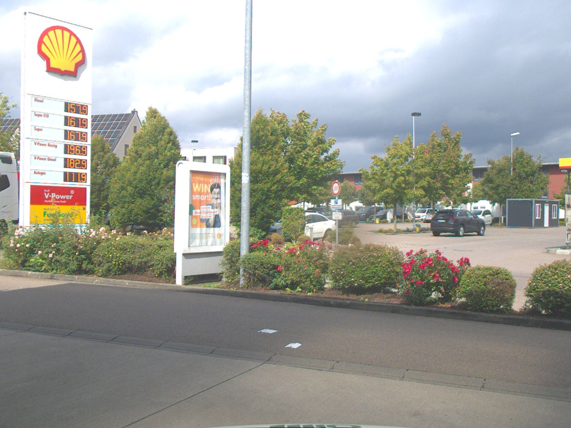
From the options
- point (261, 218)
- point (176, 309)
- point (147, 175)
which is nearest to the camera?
point (176, 309)

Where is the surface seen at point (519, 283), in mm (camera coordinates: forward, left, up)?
(8959, -3633, -1030)

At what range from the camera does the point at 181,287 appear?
38.6 ft

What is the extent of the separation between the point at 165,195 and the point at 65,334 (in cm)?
2411

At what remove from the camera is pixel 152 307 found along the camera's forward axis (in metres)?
9.77

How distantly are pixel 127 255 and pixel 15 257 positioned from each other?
3634 mm

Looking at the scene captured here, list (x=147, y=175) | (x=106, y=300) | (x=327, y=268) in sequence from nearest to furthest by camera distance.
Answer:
(x=106, y=300) < (x=327, y=268) < (x=147, y=175)

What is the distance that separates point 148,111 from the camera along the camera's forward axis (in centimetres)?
3372

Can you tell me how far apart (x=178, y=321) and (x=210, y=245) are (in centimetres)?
500

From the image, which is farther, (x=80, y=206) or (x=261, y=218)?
(x=261, y=218)

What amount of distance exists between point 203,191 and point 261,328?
6.01m

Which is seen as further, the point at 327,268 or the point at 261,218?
the point at 261,218

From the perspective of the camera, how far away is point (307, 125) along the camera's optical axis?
3330cm

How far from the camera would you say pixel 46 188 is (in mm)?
17019

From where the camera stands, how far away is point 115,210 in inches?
1312

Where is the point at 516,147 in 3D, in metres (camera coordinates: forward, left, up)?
(55.30, -22.17, 6.06)

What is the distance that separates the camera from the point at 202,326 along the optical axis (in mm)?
8048

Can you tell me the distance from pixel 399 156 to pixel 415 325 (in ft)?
103

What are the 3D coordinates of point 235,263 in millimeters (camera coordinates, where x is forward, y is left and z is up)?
(12716, 1111, -1038)

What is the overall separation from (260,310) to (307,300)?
102 cm

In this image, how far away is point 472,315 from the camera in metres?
8.72

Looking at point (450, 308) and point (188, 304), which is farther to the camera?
point (188, 304)

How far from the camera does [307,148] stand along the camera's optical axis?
1144 inches
